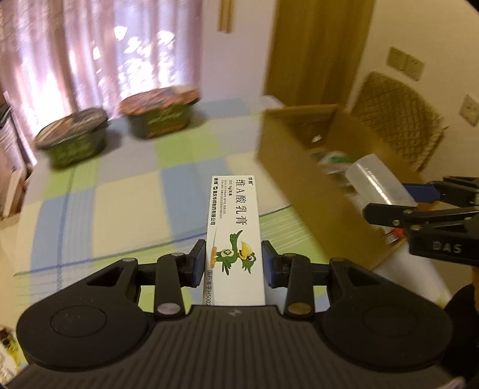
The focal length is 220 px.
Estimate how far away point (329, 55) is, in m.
0.714
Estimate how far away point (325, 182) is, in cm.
30.1
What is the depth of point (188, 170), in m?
0.461
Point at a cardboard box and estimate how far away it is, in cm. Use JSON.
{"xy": [233, 266], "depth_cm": 13.4}
